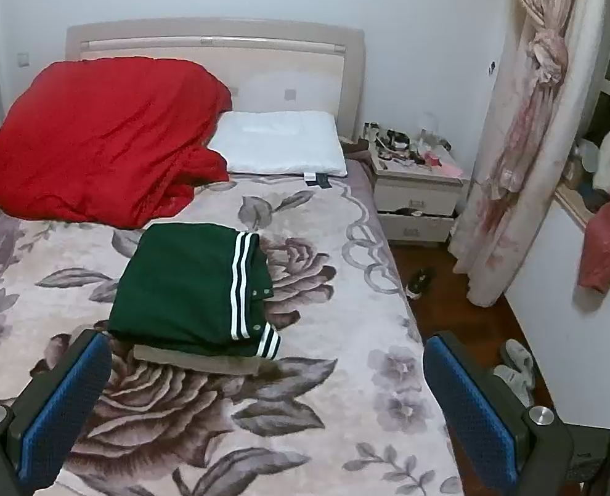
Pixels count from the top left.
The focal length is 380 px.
[INFO] the spot at pixel (x=201, y=29) z-depth: 1.271 m
[INFO] distance from camera to the spot at pixel (x=119, y=461): 0.618 m
[INFO] measured depth of the spot at pixel (x=258, y=439): 0.719 m
[INFO] measured depth of the spot at pixel (x=25, y=334): 0.805 m
[INFO] camera depth of the spot at pixel (x=325, y=487): 0.649 m
